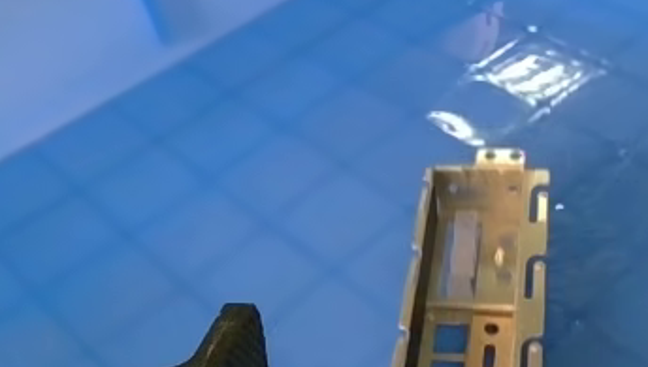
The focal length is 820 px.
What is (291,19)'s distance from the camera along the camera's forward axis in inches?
13.32

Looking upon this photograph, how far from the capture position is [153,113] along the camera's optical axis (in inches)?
12.14

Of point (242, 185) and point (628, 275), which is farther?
point (242, 185)

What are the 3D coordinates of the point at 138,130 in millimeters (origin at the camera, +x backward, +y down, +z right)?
(-303, -17, -62)

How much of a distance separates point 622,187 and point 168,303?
138mm

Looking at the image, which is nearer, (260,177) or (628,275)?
(628,275)

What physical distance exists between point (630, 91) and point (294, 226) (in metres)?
0.122

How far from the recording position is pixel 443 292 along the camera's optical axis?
8.45 inches

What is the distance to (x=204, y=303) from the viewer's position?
9.43 inches

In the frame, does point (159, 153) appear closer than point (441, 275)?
No

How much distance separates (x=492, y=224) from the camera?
21.9 cm

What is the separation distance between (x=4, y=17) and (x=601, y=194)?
0.195 m

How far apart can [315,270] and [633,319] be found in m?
0.091

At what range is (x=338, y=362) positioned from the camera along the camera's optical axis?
21.6 centimetres

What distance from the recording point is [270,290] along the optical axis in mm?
238

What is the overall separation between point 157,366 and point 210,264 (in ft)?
0.118

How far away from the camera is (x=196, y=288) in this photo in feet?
0.803

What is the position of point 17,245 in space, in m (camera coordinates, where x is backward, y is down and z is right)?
(-0.272, 0.020, -0.092)

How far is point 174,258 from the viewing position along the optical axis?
0.836 ft

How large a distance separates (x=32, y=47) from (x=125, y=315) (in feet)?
0.340

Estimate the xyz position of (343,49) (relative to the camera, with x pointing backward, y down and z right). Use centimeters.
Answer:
(-31.7, -4.9, 0.9)
